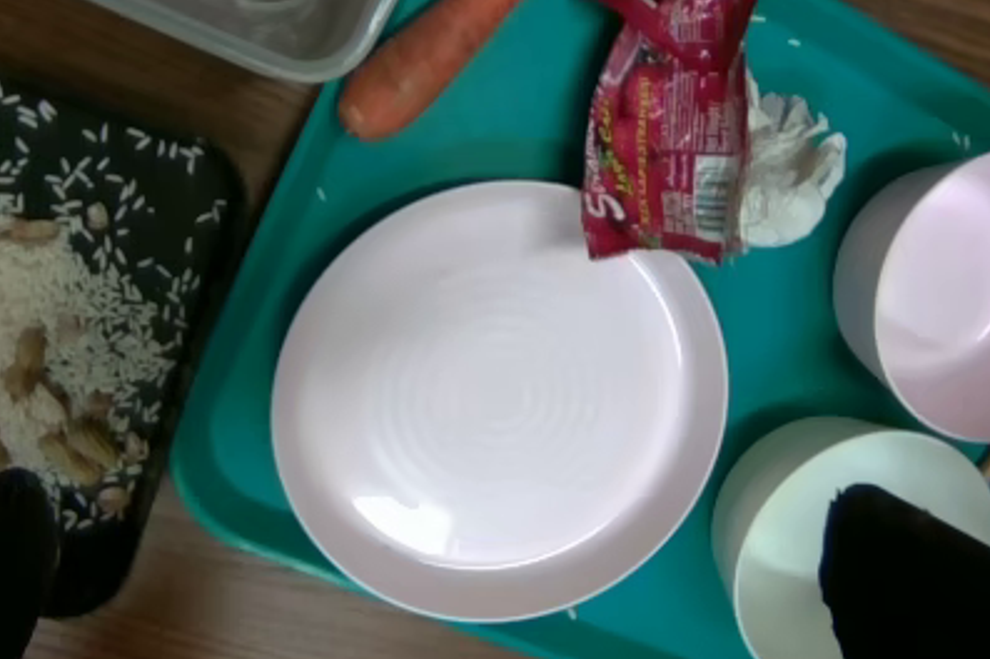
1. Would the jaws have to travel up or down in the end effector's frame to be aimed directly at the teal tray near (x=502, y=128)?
Move down.
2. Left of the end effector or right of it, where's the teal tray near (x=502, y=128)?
Right for the teal tray near (x=502, y=128).
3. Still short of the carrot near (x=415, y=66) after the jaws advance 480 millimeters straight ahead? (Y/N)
N
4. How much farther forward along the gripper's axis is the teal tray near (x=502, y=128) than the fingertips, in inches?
It's 9.6 inches.
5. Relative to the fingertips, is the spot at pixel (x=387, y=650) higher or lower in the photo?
In the photo, the spot at pixel (x=387, y=650) appears lower than the fingertips.
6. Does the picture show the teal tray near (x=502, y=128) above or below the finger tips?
In the picture, the teal tray near (x=502, y=128) is above the finger tips.
